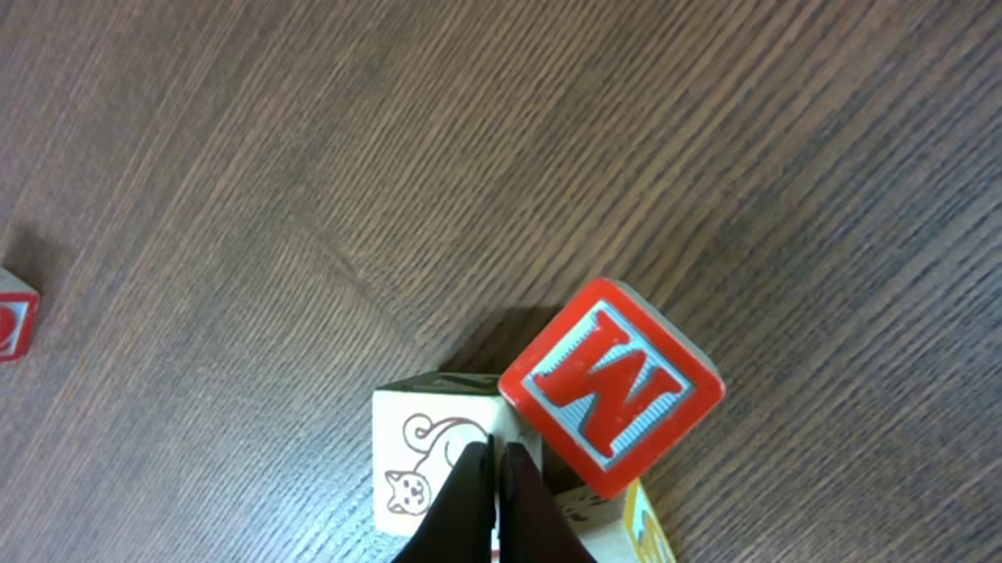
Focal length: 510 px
the red-lettered block at (611,382) how wide
(A) 0.7 inches
(B) 1.2 inches

B

What's the distance from my viewpoint to the red-lettered block at (611,382)?
(A) 3.6 inches
(B) 6.7 inches

A

